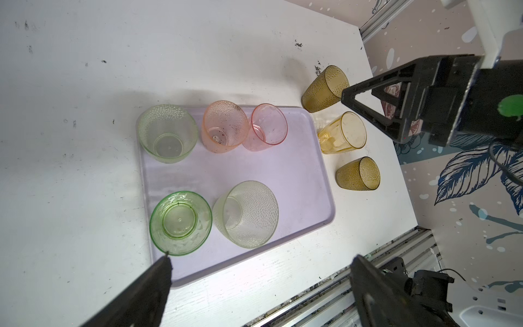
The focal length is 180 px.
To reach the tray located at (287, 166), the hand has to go right.
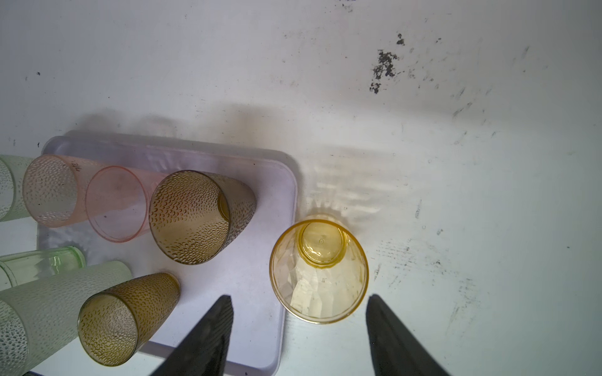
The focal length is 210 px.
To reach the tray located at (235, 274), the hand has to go left.
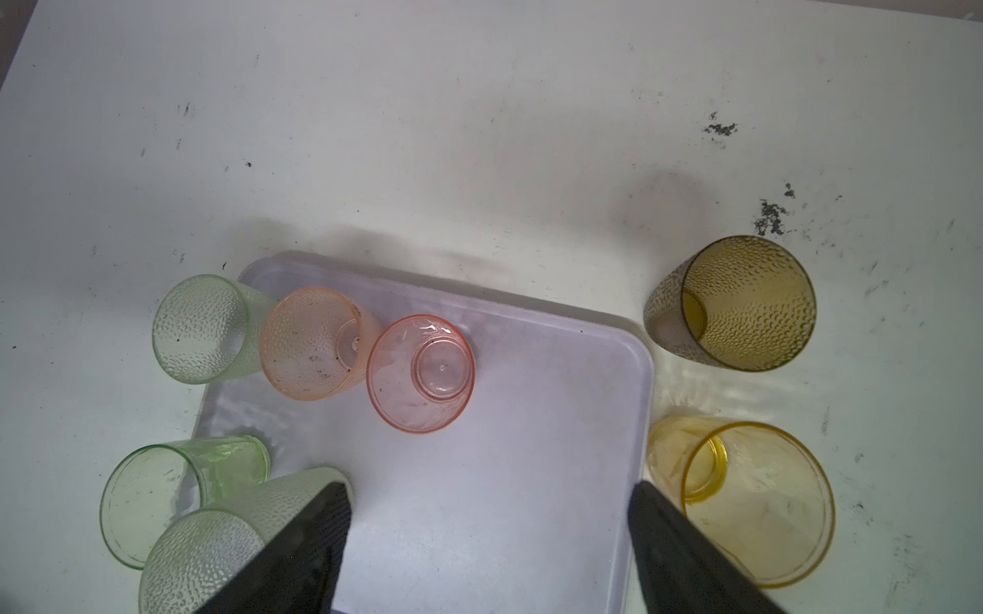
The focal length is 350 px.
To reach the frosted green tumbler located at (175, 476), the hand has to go left.
